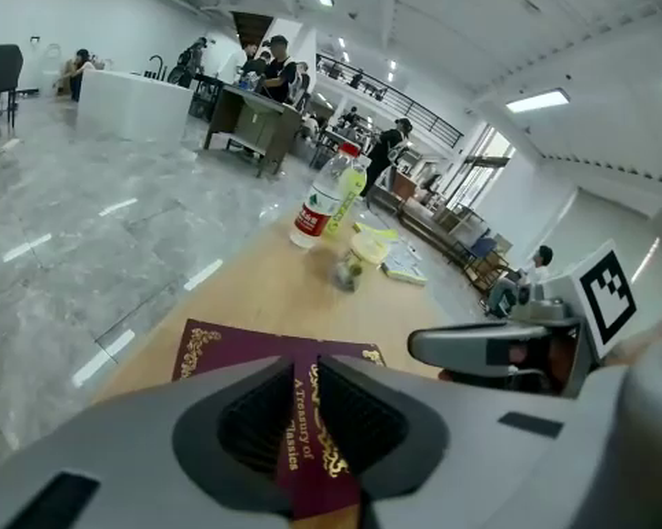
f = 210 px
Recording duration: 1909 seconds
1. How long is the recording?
The recording is 1909 seconds long.
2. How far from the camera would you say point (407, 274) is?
It's 59 centimetres away.
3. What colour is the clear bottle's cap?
Red
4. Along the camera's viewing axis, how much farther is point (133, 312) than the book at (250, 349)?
33 centimetres farther.
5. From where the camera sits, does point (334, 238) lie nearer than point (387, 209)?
Yes
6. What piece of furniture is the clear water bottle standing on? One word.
Table
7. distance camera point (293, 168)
It's roughly 294 centimetres from the lens.
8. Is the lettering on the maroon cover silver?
No, the lettering on the maroon cover is gold.
